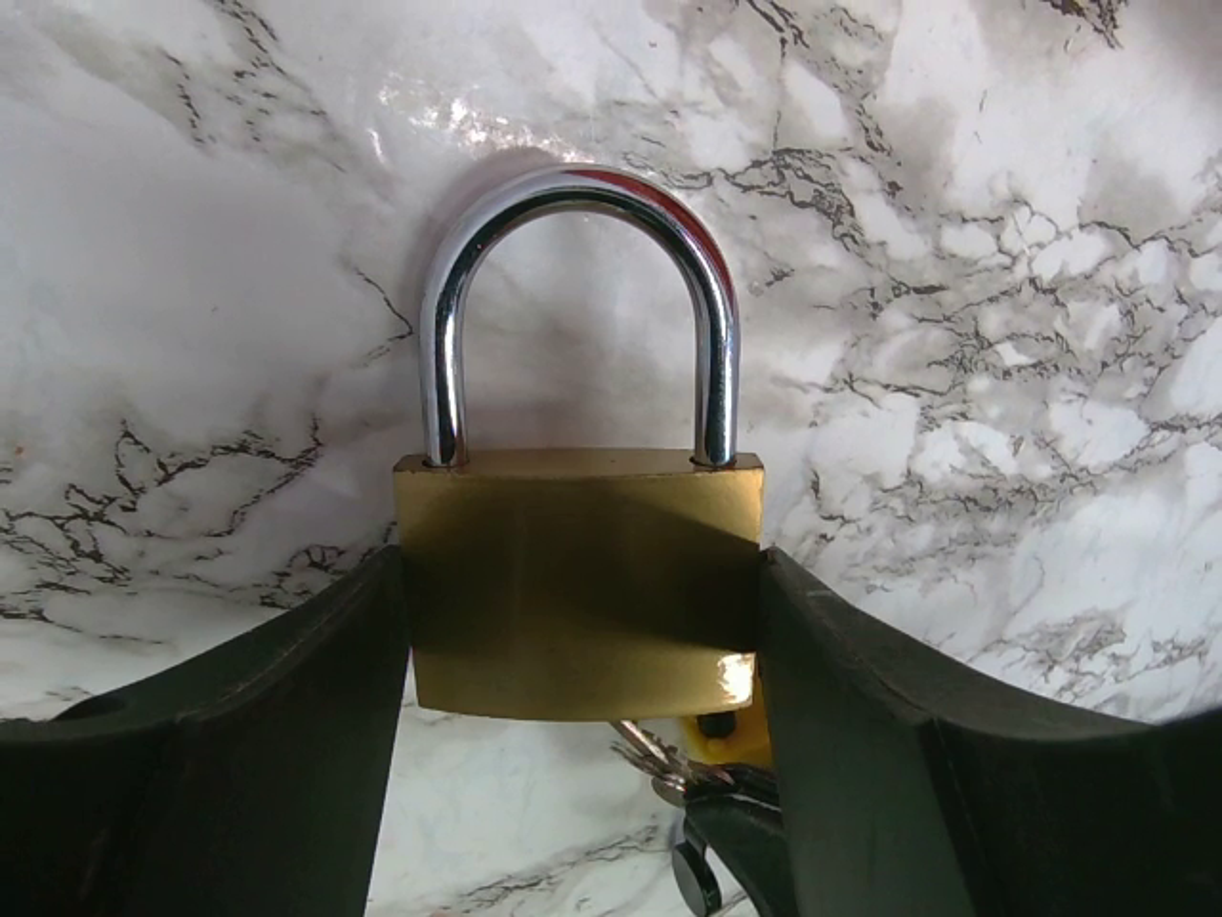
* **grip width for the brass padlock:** 5.5cm
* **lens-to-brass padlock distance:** 13.3cm
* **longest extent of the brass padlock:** 9.9cm
